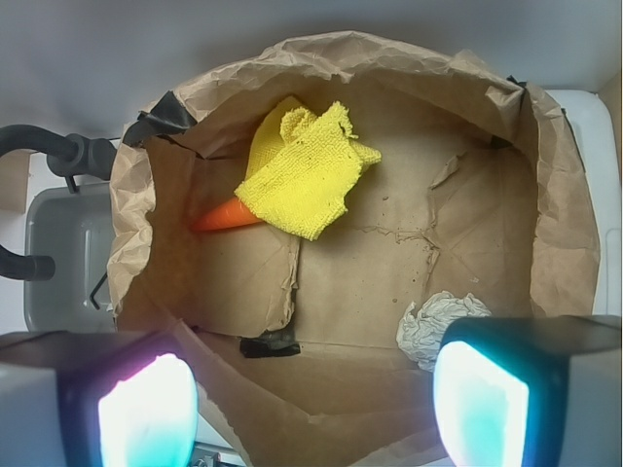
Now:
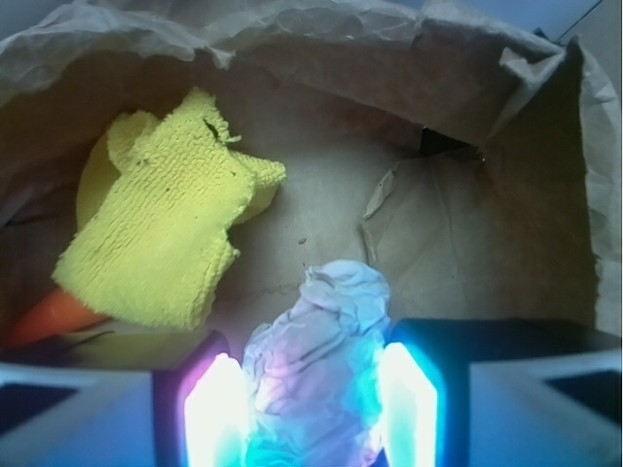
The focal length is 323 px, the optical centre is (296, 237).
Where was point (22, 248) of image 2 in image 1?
[211, 174]
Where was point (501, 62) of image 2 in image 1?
[486, 94]
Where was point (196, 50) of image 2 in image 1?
[332, 74]
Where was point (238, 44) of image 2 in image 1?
[355, 70]
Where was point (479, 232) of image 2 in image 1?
[524, 213]
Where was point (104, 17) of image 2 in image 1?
[290, 57]
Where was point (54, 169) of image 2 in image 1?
[240, 129]
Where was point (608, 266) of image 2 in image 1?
[545, 219]
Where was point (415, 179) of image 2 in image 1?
[480, 165]
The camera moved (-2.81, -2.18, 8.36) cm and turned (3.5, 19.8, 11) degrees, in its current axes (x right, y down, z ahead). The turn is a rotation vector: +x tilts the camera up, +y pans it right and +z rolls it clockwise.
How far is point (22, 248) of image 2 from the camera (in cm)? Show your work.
In image 1: (211, 174)
Lens distortion: too large to triangulate
Depth by eye ≈ 16.5 cm
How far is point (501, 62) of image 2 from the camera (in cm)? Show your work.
In image 1: (486, 94)
Lens distortion: too large to triangulate
Depth by eye ≈ 7.1 cm
